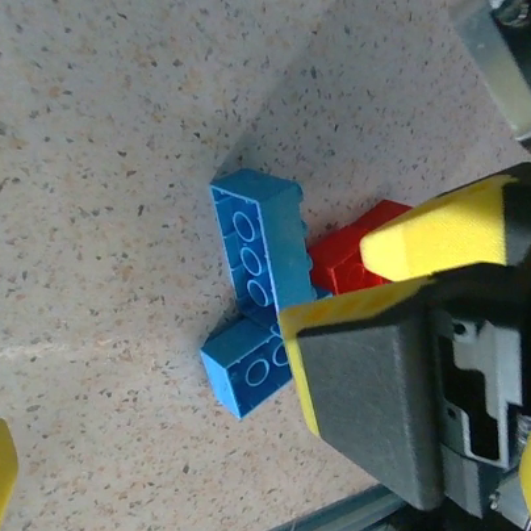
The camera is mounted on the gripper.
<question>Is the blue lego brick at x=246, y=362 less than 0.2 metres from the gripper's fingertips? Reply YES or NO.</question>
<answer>YES</answer>
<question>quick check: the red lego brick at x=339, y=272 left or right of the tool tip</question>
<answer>right</answer>
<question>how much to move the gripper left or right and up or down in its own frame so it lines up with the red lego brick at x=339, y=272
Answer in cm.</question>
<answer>3.3 centimetres right, 3.9 centimetres down</answer>
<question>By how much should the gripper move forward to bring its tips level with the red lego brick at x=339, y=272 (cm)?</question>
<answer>approx. 14.2 centimetres</answer>
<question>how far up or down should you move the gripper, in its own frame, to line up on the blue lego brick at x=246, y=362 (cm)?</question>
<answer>6.4 centimetres down</answer>
